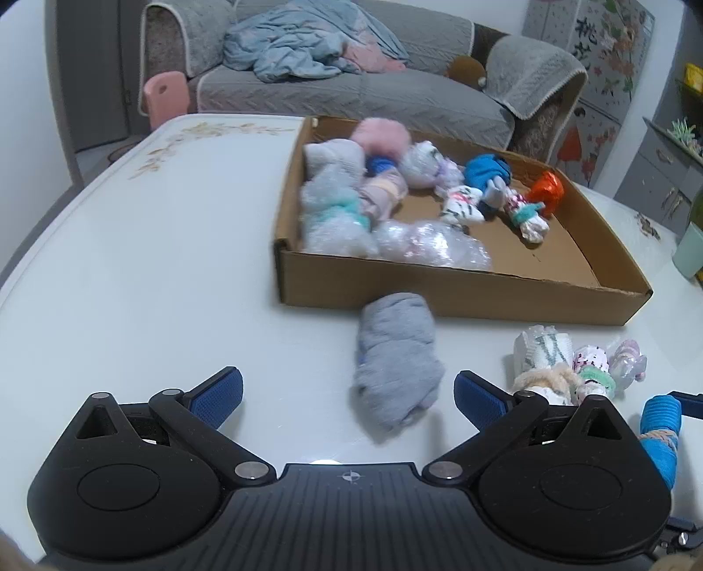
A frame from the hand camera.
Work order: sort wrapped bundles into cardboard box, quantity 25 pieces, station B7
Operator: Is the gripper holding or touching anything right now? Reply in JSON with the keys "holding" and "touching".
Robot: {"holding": null, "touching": null}
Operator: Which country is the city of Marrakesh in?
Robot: Marrakesh is in Morocco.
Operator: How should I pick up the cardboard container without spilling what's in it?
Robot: Lift it with both hands from opposite sides and keep it level, since its top is open.
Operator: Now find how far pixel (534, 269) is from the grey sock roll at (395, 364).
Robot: 19 centimetres
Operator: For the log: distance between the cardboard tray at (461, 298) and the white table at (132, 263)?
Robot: 24 centimetres
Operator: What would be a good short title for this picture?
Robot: Gripper Reaching Toward a Grey Bundle
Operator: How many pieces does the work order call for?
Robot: The work order calls for 25 pieces.
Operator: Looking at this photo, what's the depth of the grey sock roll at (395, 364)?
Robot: 15 centimetres
